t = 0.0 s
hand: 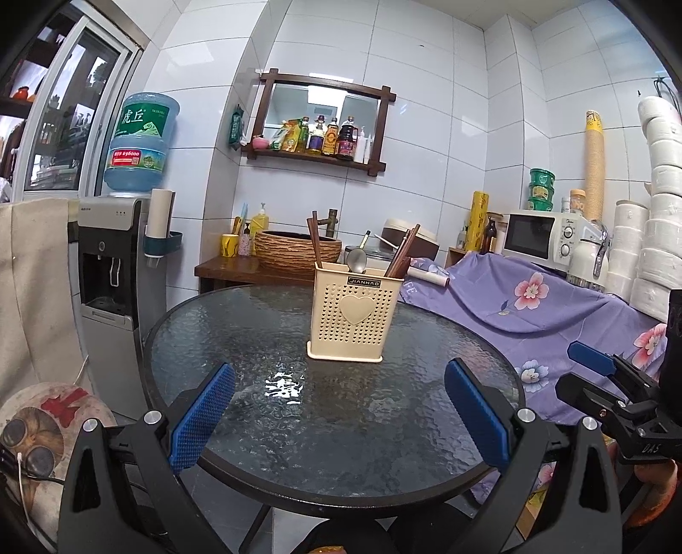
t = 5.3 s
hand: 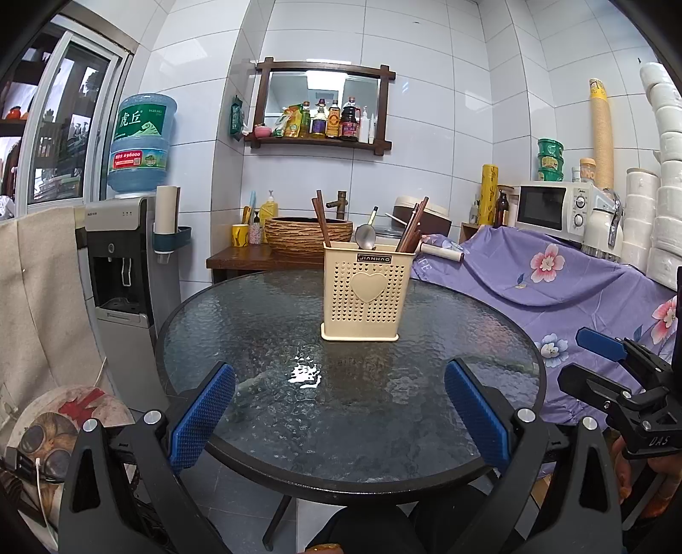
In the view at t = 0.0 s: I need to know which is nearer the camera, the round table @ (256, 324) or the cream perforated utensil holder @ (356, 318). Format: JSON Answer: {"result": "cream perforated utensil holder"}
